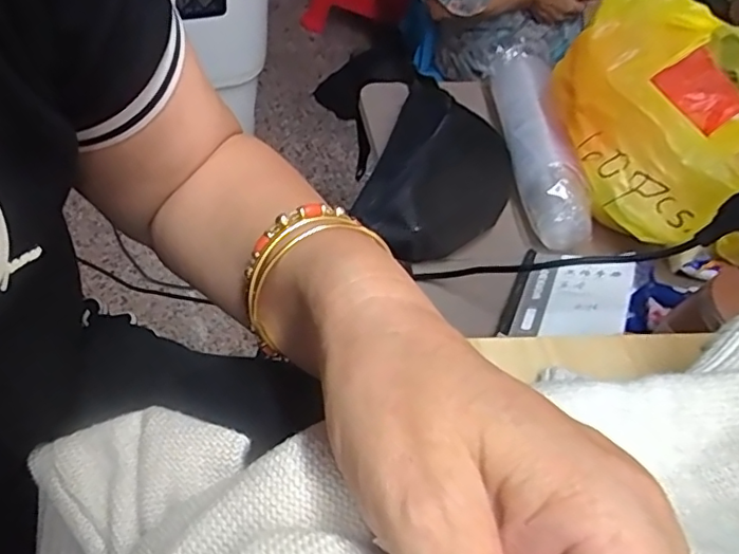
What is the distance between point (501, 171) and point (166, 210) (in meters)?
0.52

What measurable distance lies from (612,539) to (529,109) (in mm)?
691

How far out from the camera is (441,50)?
1.33 meters

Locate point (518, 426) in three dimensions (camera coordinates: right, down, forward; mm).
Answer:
(31, 33, 134)

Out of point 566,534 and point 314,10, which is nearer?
point 566,534

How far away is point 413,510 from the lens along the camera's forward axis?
0.13 m

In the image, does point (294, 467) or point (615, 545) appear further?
point (294, 467)

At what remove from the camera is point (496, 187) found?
2.472 ft

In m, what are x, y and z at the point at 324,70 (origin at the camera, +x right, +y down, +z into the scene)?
(-0.142, -0.571, 1.727)

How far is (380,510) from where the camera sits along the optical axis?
133mm

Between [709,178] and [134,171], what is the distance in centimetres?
51.2

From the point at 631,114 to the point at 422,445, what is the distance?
0.57m

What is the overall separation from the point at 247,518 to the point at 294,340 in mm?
74

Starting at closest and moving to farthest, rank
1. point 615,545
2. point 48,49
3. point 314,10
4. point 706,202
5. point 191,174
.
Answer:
point 615,545 < point 48,49 < point 191,174 < point 706,202 < point 314,10

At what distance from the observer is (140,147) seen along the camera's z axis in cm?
27.1

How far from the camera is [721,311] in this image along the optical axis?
479 millimetres

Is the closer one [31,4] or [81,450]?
[31,4]

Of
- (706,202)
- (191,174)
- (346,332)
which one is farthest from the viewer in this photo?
(706,202)

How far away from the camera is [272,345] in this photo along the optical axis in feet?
0.80

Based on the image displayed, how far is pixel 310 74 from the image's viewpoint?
5.549 feet

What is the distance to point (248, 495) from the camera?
17.0 centimetres

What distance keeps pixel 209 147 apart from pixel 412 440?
220 millimetres

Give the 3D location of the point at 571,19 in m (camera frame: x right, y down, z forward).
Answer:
(0.374, -0.490, 1.281)
